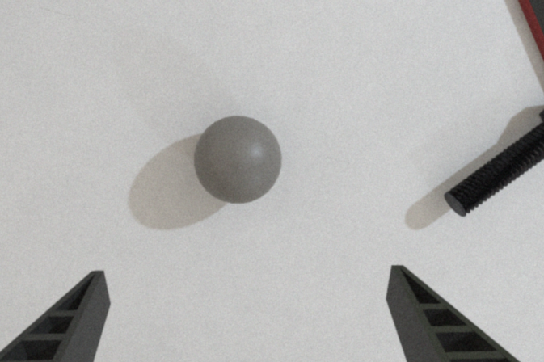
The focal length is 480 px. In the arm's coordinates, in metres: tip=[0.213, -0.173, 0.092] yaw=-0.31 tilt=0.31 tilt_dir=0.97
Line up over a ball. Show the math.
Ball: at (238, 159)
Where the gripper would land: (224, 191)
Gap right in the image ≈ 0.008 m
Gap up in the image ≈ 0.018 m
Image right, in the arm's axes = (cos(yaw), sin(yaw)) = (cos(-0.31), sin(-0.31)) = (0.952, -0.305)
Image up, in the arm's axes = (-sin(yaw), cos(yaw)) = (0.305, 0.952)
Move = gap right * image right + gap up * image up = 0.008 * (0.952, -0.305) + 0.018 * (0.305, 0.952) = (0.013, 0.015) m
Goal = tip + move = (0.213, -0.173) + (0.013, 0.015) = (0.226, -0.158) m
Length of the move = sqrt(0.013^2 + 0.015^2) = 0.01985 m
Lined up before moving (within 0.02 m)? 0.01985 < 0.02, so yes
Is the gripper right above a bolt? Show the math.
Bolt: at (526, 152)
Where the gripper would land: (224, 191)
Gap right in the image ≈ 0.192 m
Gap up in the image ≈ 0.013 m
Image right, in the arm's axes = (cos(yaw), sin(yaw)) = (cos(-0.31), sin(-0.31)) = (0.952, -0.305)
Image up, in the arm's axes = (-sin(yaw), cos(yaw)) = (0.305, 0.952)
Move = gap right * image right + gap up * image up = 0.192 * (0.952, -0.305) + 0.013 * (0.305, 0.952) = (0.187, -0.046) m
Goal = tip + move = (0.213, -0.173) + (0.187, -0.046) = (0.400, -0.219) m
Length of the move = sqrt(0.187^2 + (-0.046)^2) = 0.193 m
Lined up (within 0.02 m)? 0.193 >= 0.02, so no
